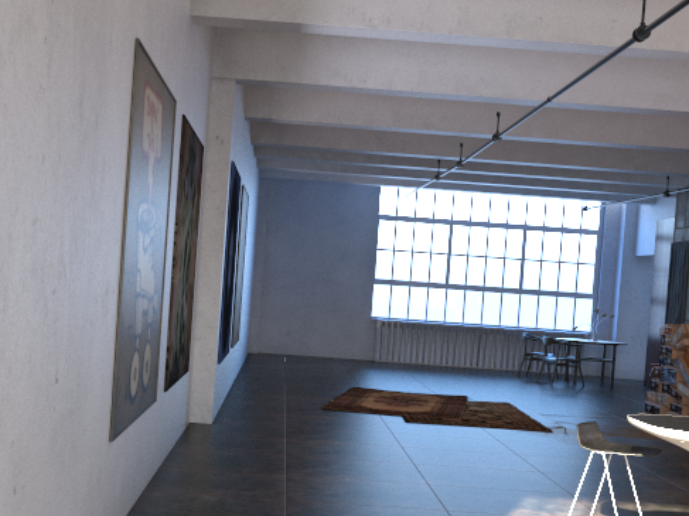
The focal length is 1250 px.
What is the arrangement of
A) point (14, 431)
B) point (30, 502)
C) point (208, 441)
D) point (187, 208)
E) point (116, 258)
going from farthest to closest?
1. point (208, 441)
2. point (187, 208)
3. point (116, 258)
4. point (30, 502)
5. point (14, 431)

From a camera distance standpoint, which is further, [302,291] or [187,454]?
[302,291]

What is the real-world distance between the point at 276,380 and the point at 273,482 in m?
9.47

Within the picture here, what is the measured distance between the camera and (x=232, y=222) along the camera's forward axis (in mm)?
13970

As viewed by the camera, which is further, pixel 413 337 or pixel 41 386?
pixel 413 337

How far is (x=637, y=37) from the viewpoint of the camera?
8.58 m

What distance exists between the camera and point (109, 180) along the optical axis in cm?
594

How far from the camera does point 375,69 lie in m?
12.6

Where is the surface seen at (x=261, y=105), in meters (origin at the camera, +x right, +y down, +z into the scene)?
(-1.03, -1.86, 15.44)

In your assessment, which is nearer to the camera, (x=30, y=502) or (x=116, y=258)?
(x=30, y=502)

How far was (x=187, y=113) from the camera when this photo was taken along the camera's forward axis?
9.95m

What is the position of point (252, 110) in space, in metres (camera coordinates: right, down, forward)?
(-1.13, -1.80, 15.43)

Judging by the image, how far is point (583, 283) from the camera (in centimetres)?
2602

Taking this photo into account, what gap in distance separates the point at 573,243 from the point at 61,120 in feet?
72.7

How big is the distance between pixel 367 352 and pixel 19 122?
2192 cm

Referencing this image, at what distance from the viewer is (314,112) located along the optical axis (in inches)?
609

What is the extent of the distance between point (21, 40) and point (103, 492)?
3181 millimetres

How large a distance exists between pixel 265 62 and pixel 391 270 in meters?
13.6

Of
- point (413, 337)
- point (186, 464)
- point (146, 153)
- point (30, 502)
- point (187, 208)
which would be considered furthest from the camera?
point (413, 337)

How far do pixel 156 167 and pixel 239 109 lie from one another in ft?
20.7

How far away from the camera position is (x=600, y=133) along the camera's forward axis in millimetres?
15630

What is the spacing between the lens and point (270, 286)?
25.6 metres

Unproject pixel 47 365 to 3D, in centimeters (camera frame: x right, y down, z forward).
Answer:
(-111, 40, 464)
